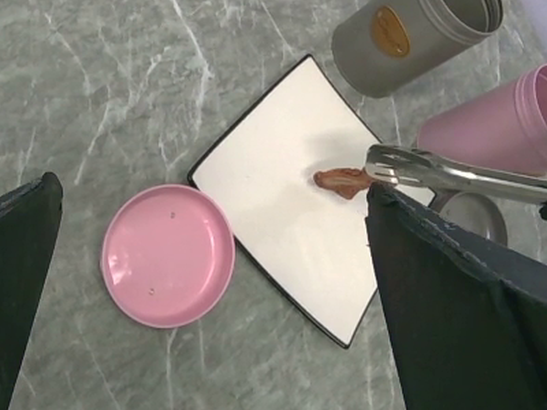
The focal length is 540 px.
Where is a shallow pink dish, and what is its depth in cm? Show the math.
Position in the image: (170, 242)
Edges: (168, 185), (168, 327)
Span in the image = 327 - 185 = 142 px
True span: about 11.3 cm
Depth = focal length * true span / span in the image = 540 * 11.3 / 142 = 43.0 cm
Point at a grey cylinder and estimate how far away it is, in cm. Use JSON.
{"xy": [443, 6], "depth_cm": 50.2}
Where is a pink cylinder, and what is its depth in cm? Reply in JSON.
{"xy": [531, 125], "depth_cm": 52.1}
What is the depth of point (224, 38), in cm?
56.6
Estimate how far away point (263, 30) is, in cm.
59.5
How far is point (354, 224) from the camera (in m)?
0.544
